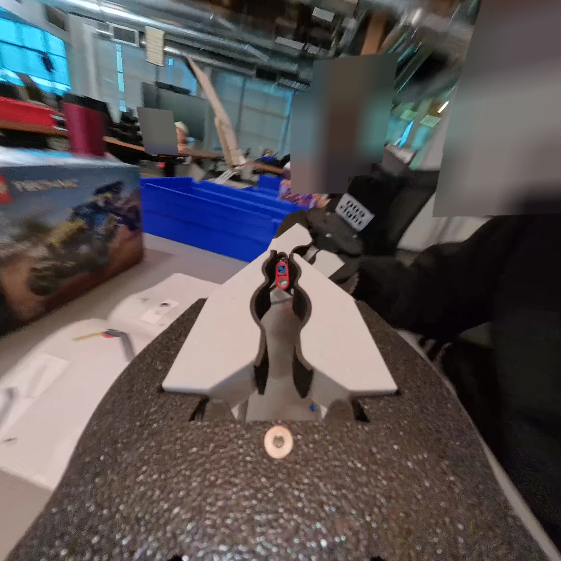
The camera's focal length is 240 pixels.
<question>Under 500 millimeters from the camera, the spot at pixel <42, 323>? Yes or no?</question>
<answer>Yes</answer>
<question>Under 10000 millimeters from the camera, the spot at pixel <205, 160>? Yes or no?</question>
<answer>Yes</answer>
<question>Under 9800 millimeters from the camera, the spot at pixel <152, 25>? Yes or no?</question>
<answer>Yes</answer>
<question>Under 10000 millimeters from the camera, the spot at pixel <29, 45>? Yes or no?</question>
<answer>Yes</answer>
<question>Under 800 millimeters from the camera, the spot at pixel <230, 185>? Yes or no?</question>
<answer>No</answer>
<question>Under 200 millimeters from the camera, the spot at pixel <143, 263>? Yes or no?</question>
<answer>No</answer>
